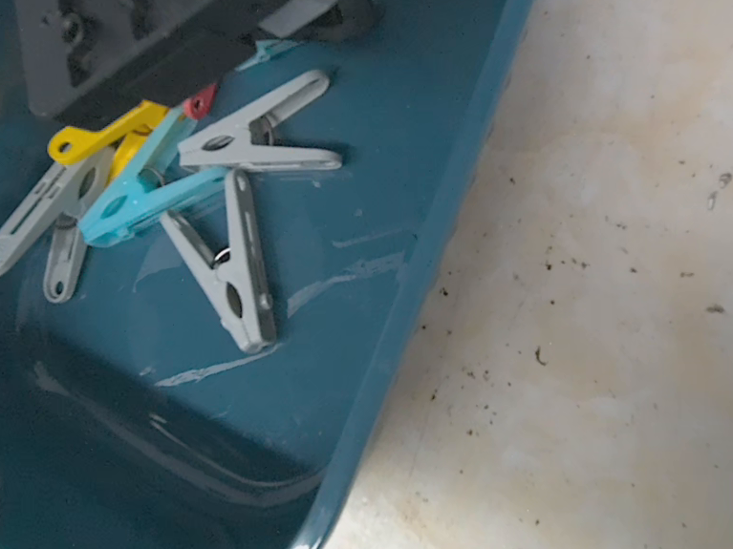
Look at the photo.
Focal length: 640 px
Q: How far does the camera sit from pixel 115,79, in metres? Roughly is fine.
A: I'd say 0.13 metres.
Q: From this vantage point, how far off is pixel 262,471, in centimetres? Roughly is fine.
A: Its depth is about 22 centimetres.
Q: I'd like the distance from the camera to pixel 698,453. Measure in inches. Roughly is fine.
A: 7 inches from the camera.
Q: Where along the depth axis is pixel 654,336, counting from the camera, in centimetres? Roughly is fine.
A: Maybe 18 centimetres.
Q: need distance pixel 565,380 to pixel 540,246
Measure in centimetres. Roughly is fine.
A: About 4 centimetres.
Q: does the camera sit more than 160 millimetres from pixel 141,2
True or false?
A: false
